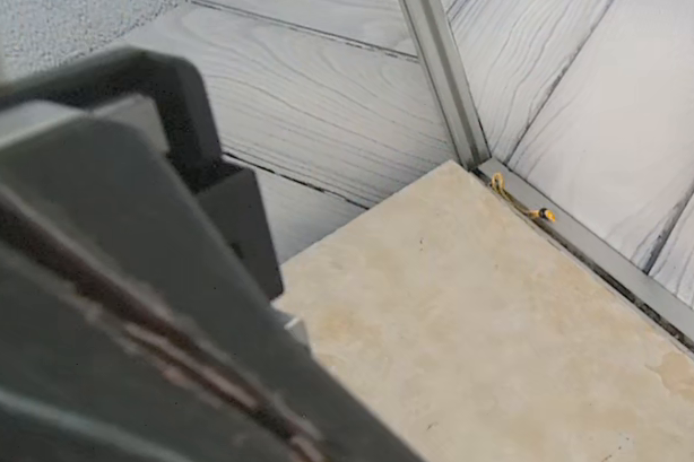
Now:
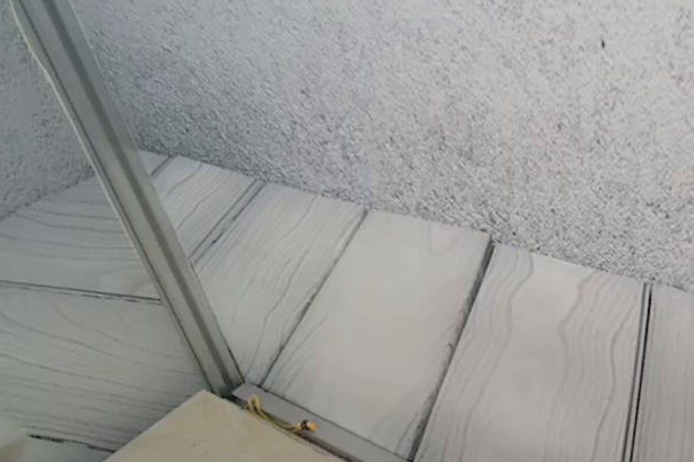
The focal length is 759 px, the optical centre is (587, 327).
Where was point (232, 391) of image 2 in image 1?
[478, 165]
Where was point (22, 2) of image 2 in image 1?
out of view
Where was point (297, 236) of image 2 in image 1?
out of view
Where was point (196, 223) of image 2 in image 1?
out of view
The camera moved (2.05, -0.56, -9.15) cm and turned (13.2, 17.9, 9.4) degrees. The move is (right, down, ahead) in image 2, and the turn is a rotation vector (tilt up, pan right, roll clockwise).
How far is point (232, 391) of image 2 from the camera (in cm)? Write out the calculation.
Match in image 1: (478, 165)
Lens distortion: small, but non-square pixels can throw off triangulation
Depth ≈ 82.1 cm
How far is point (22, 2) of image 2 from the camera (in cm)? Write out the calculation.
Match in image 1: out of view, so can't triangulate
Depth ≈ 60.5 cm
